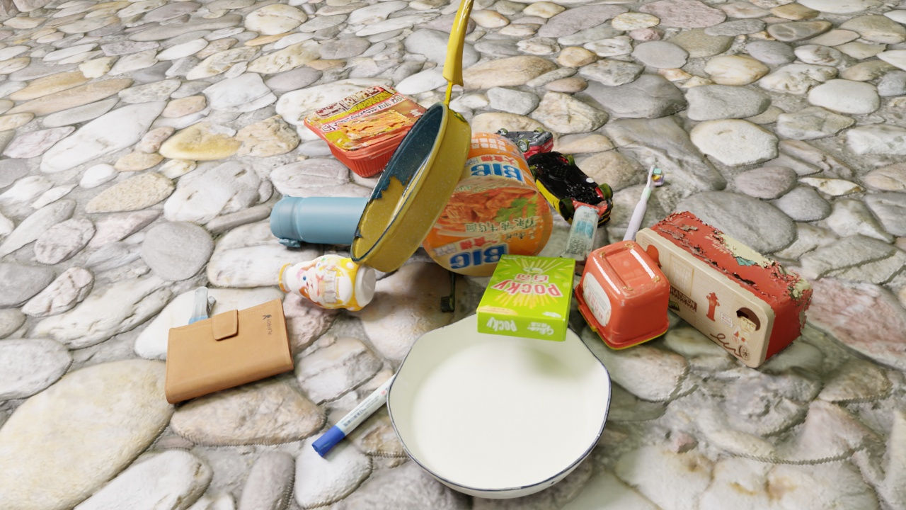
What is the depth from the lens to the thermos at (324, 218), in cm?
85.0
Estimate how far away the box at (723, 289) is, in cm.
66.7
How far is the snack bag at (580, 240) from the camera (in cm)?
78.3
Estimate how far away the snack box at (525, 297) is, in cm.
67.6
